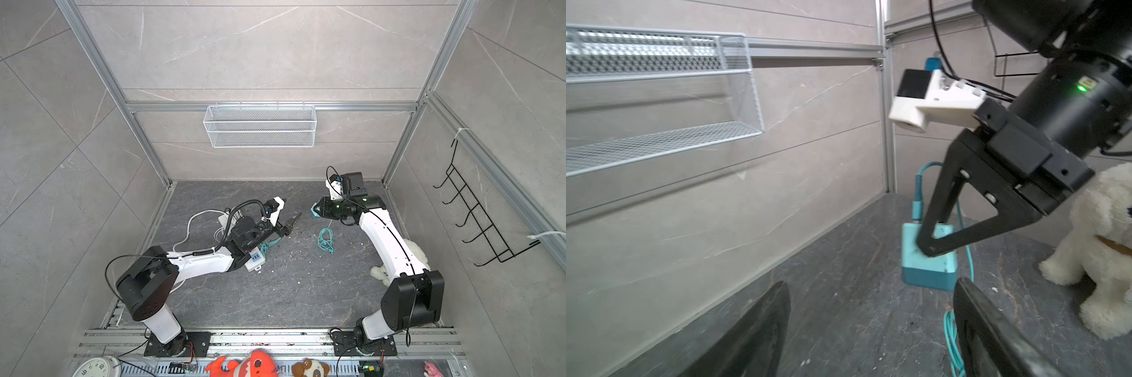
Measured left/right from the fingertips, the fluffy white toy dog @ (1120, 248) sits 34.3 centimeters to the right.
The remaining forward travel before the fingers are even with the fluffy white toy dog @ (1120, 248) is 15.9 centimeters.
